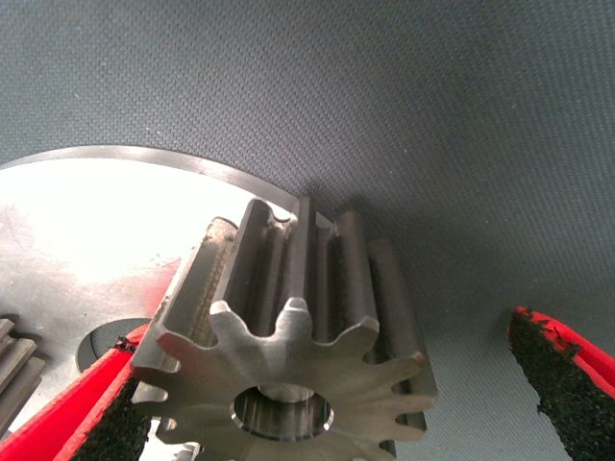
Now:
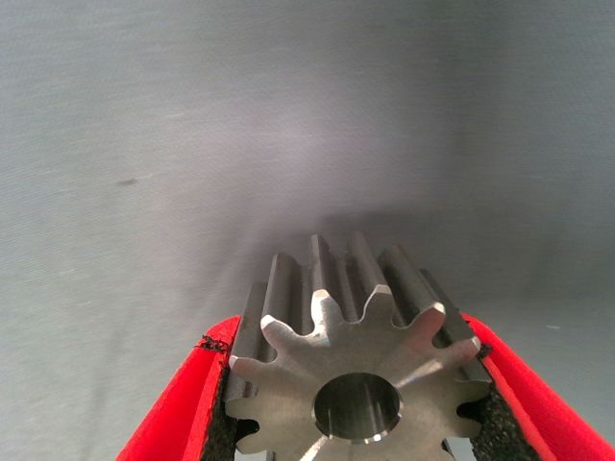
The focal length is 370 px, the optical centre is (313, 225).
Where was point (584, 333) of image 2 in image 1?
out of view
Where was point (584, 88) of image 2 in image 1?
out of view
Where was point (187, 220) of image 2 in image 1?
out of view
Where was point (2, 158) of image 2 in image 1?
out of view
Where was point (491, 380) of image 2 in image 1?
on the gripper
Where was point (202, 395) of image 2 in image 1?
on the gripper
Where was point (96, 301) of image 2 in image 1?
out of view
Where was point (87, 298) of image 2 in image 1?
out of view
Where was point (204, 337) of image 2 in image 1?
on the gripper
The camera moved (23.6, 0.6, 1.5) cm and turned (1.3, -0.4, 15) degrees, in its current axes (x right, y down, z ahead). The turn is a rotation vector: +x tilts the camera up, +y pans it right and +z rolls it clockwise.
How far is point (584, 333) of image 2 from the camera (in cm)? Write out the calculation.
Same point in image 1: out of view, so can't triangulate
Depth by eye ~ 13.8 cm
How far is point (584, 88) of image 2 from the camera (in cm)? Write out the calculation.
Same point in image 1: out of view, so can't triangulate
Depth by eye ~ 10.2 cm
